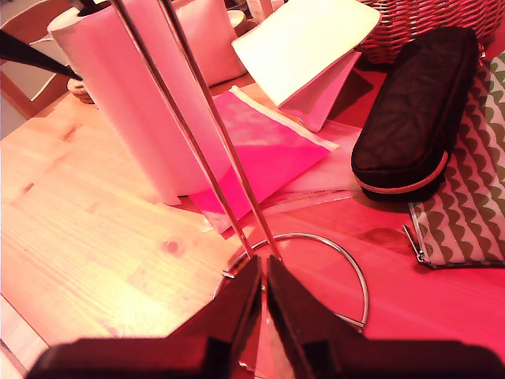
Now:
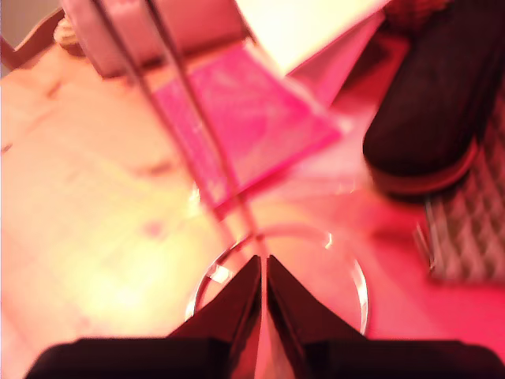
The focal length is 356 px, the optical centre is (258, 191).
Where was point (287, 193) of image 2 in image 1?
[289, 207]
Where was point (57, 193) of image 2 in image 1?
[81, 222]
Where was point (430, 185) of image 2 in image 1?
[410, 188]
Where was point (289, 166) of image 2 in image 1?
[290, 184]
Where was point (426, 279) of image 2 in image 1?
[414, 268]
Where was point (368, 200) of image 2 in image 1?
[360, 207]
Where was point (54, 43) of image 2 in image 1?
[67, 92]
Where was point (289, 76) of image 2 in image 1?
[280, 107]
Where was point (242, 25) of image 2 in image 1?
[241, 68]
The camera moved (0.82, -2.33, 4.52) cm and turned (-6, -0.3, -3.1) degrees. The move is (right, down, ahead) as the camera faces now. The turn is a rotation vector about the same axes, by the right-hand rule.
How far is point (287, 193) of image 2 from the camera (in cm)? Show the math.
In image 1: (289, 207)
Lens distortion: small
Without the rotation = (289, 207) rotated by (6, 0.3, 3.1) degrees = (291, 171)
Disparity in y = 171 - 193 = -22 px
Pixels from centre = 171 - 191 = -20 px
Depth = (focal length · move down - pixels from centre · move ahead) / disparity = (356 · (-2.33) - (-20) · 4.52) / (-22) = (-829.48 - (-90.4)) / (-22) = -739.08 / (-22) = 33.6 cm
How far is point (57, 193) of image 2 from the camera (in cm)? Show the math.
In image 1: (81, 222)
Lens distortion: small
Without the rotation = (81, 222) rotated by (6, 0.3, 3.1) degrees = (83, 175)
Disparity in x = 83 - 57 = 26 px
Pixels from centre = 83 - 258 = -175 px
Depth = (focal length · move right - pixels from centre · move ahead) / disparity = (356 · 0.82 - (-175) · 4.52) / 26 = (291.92 - (-791)) / 26 = 1082.92 / 26 = 41.7 cm
